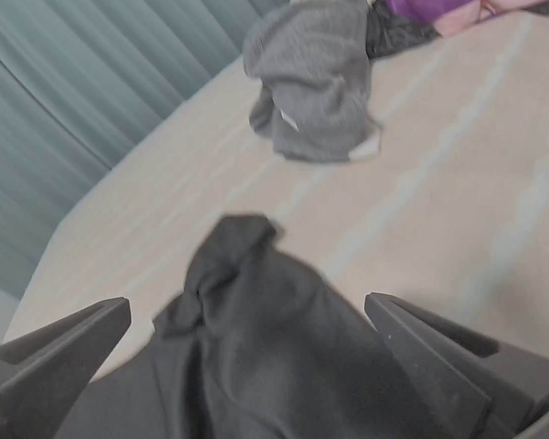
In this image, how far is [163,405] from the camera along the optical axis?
0.164 metres

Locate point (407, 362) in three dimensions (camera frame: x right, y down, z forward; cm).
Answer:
(4.3, 4.7, 7.6)

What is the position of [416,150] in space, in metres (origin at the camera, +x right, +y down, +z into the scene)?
(0.111, -0.049, 0.185)

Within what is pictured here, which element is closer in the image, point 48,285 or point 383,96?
point 383,96

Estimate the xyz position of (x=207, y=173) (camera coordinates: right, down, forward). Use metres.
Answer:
(-0.099, -0.066, 0.367)

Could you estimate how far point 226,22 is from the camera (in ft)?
3.464

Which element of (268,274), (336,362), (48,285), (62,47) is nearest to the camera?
(336,362)

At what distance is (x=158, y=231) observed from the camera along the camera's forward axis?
1.123 feet

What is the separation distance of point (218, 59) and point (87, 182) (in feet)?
3.416

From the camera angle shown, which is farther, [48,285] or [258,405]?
[48,285]

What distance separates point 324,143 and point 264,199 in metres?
0.082

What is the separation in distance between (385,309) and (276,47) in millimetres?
262

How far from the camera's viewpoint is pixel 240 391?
143 millimetres

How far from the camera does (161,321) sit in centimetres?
20.5

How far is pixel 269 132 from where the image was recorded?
1.044 feet

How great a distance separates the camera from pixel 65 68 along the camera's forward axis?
0.885 metres

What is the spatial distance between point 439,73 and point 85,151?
1.553 m

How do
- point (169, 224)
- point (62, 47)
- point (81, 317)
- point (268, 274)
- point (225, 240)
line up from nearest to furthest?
point (81, 317) < point (268, 274) < point (225, 240) < point (169, 224) < point (62, 47)

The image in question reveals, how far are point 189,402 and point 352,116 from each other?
240mm

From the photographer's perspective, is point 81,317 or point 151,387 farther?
point 151,387

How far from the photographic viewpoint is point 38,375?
0.138 feet

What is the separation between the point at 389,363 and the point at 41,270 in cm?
105.8

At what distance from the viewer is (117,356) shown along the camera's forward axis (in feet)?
0.747
